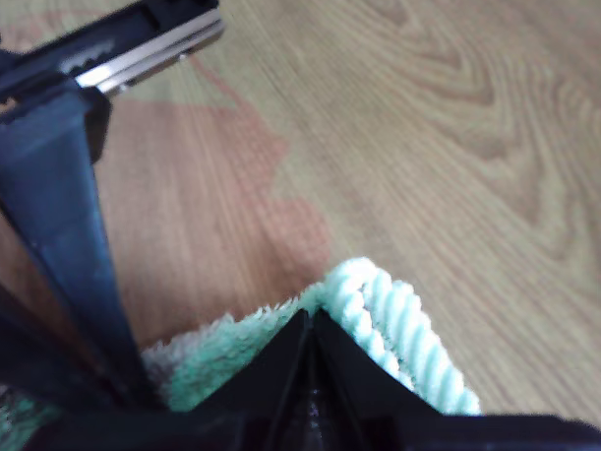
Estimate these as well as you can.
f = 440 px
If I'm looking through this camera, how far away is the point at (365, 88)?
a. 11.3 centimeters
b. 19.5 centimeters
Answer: b. 19.5 centimeters
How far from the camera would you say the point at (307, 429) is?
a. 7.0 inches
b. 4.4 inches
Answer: b. 4.4 inches
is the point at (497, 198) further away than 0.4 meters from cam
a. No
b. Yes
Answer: a. No
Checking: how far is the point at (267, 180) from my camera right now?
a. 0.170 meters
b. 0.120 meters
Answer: a. 0.170 meters
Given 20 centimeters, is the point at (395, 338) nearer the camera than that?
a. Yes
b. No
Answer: a. Yes
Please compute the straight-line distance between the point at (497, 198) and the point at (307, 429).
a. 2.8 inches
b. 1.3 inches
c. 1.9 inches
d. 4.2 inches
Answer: d. 4.2 inches
